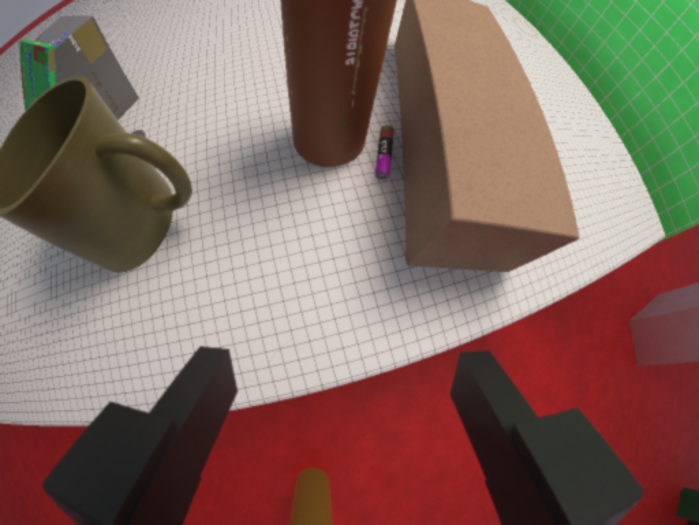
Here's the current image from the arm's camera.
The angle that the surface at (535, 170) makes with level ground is 0 deg.
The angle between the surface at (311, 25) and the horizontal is 90 deg.
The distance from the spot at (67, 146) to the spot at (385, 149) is 191 mm.
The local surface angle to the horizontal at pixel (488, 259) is 90 deg.
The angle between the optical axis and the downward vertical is 16 deg.
